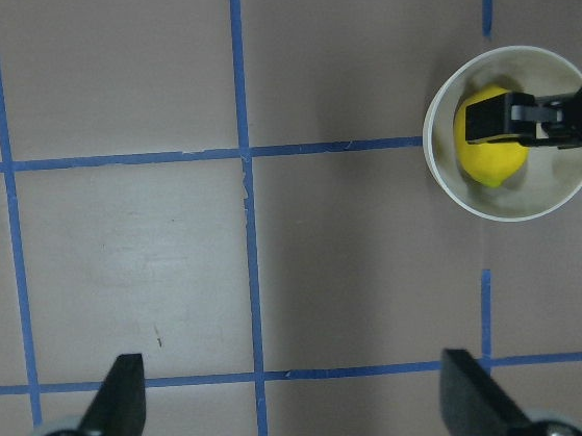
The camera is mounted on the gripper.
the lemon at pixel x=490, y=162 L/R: right
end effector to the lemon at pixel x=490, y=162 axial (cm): 27.8
